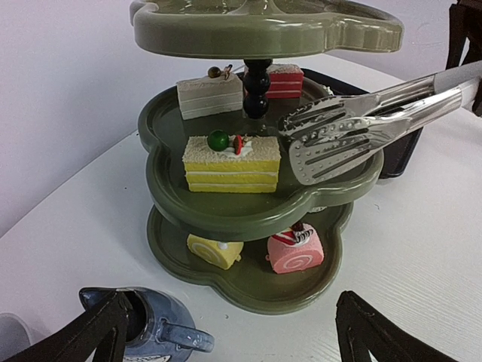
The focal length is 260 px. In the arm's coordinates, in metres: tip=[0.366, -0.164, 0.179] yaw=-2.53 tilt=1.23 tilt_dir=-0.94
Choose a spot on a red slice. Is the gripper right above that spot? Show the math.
Red slice: pixel (285, 81)
Spot straight below the gripper: (246, 354)
Gap right in the image ≈ 0.057 m
Gap up in the image ≈ 0.240 m
Image right, in the arm's axes = (cos(yaw), sin(yaw)) = (cos(-2.53), sin(-2.53)) = (-0.819, -0.574)
Image up, in the arm's axes = (-sin(yaw), cos(yaw)) = (0.574, -0.819)
Move = gap right × image right + gap up × image up = 0.057 × (-0.819, -0.574) + 0.240 × (0.574, -0.819) = (0.091, -0.229) m
Goal = tip + move = (0.366, -0.164) + (0.091, -0.229) = (0.457, -0.393) m
Distance to move = √(0.091² + (-0.229)²) = 0.246 m
Lined up (within 0.02 m)? 0.246 ≥ 0.02, so no
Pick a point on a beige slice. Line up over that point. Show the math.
Beige slice: pixel (209, 95)
Spot straight below the gripper: (246, 354)
Gap right in the image ≈ -0.026 m
Gap up in the image ≈ 0.216 m
Image right, in the arm's axes = (cos(yaw), sin(yaw)) = (cos(-2.53), sin(-2.53)) = (-0.819, -0.574)
Image up, in the arm's axes = (-sin(yaw), cos(yaw)) = (0.574, -0.819)
Move = gap right × image right + gap up × image up = -0.026 × (-0.819, -0.574) + 0.216 × (0.574, -0.819) = (0.145, -0.162) m
Goal = tip + move = (0.366, -0.164) + (0.145, -0.162) = (0.511, -0.326) m
Distance to move = √(0.145² + (-0.162)²) = 0.217 m
Lined up already (within 0.02 m)? 0.217 ≥ 0.02, so no
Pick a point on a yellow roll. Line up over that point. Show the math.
Yellow roll: pixel (214, 251)
Spot straight below the gripper: (246, 354)
Gap right in the image ≈ -0.030 m
Gap up in the image ≈ 0.102 m
Image right, in the arm's axes = (cos(yaw), sin(yaw)) = (cos(-2.53), sin(-2.53)) = (-0.819, -0.574)
Image up, in the arm's axes = (-sin(yaw), cos(yaw)) = (0.574, -0.819)
Move = gap right × image right + gap up × image up = -0.030 × (-0.819, -0.574) + 0.102 × (0.574, -0.819) = (0.083, -0.066) m
Goal = tip + move = (0.366, -0.164) + (0.083, -0.066) = (0.449, -0.230) m
Distance to move = √(0.083² + (-0.066)²) = 0.106 m
Lined up already (within 0.02 m)? 0.106 ≥ 0.02, so no
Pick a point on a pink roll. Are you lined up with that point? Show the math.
Pink roll: pixel (294, 251)
Spot straight below the gripper: (246, 354)
Gap right in the image ≈ 0.051 m
Gap up in the image ≈ 0.092 m
Image right, in the arm's axes = (cos(yaw), sin(yaw)) = (cos(-2.53), sin(-2.53)) = (-0.819, -0.574)
Image up, in the arm's axes = (-sin(yaw), cos(yaw)) = (0.574, -0.819)
Move = gap right × image right + gap up × image up = 0.051 × (-0.819, -0.574) + 0.092 × (0.574, -0.819) = (0.011, -0.105) m
Goal = tip + move = (0.366, -0.164) + (0.011, -0.105) = (0.377, -0.269) m
Distance to move = √(0.011² + (-0.105)²) = 0.106 m
Lined up (within 0.02 m)? 0.106 ≥ 0.02, so no
